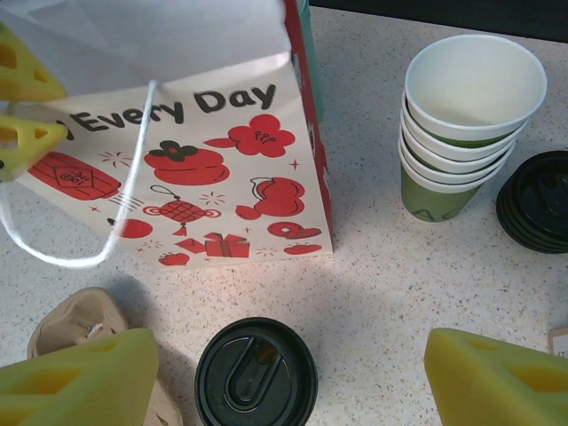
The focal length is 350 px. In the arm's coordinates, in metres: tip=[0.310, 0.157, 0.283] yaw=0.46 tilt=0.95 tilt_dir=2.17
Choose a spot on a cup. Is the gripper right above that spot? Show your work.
Cup: pixel (474, 86)
Where the gripper would land: (343, 380)
Gap right in the picture ≈ 0.120 m
Gap up in the picture ≈ 0.194 m
Picture right, in the arm's axes = (cos(yaw), sin(yaw)) = (cos(0.46), sin(0.46)) = (0.896, 0.444)
Picture up, in the arm's axes = (-sin(yaw), cos(yaw)) = (-0.444, 0.896)
Move = gap right · picture right + gap up · picture up = 0.120 · (0.896, 0.444) + 0.194 · (-0.444, 0.896) = (0.021, 0.227) m
Goal = tip + move = (0.310, 0.157) + (0.021, 0.227) = (0.331, 0.384) m
Length of the move = √(0.021² + 0.227²) = 0.228 m
Lined up (within 0.02 m)? 0.228 ≥ 0.02, so no
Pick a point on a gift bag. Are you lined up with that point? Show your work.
Gift bag: pixel (232, 190)
Where the gripper would land: (343, 380)
Gap right in the picture ≈ -0.066 m
Gap up in the picture ≈ 0.126 m
Picture right, in the arm's axes = (cos(yaw), sin(yaw)) = (cos(0.46), sin(0.46)) = (0.896, 0.444)
Picture up, in the arm's axes = (-sin(yaw), cos(yaw)) = (-0.444, 0.896)
Move = gap right · picture right + gap up · picture up = -0.066 · (0.896, 0.444) + 0.126 · (-0.444, 0.896) = (-0.115, 0.084) m
Goal = tip + move = (0.310, 0.157) + (-0.115, 0.084) = (0.195, 0.241) m
Length of the move = √((-0.115)² + 0.084²) = 0.142 m
Lined up (within 0.02 m)? 0.142 ≥ 0.02, so no
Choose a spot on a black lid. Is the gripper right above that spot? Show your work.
Black lid: pixel (257, 374)
Where the gripper would land: (343, 380)
Gap right in the picture ≈ -0.052 m
Gap up in the picture ≈ 0.000 m
Picture right, in the arm's axes = (cos(yaw), sin(yaw)) = (cos(0.46), sin(0.46)) = (0.896, 0.444)
Picture up, in the arm's axes = (-sin(yaw), cos(yaw)) = (-0.444, 0.896)
Move = gap right · picture right + gap up · picture up = -0.052 · (0.896, 0.444) + 0.000 · (-0.444, 0.896) = (-0.047, -0.023) m
Goal = tip + move = (0.310, 0.157) + (-0.047, -0.023) = (0.263, 0.134) m
Length of the move = √((-0.047)² + (-0.023)²) = 0.052 m
Lined up (within 0.02 m)? 0.052 ≥ 0.02, so no
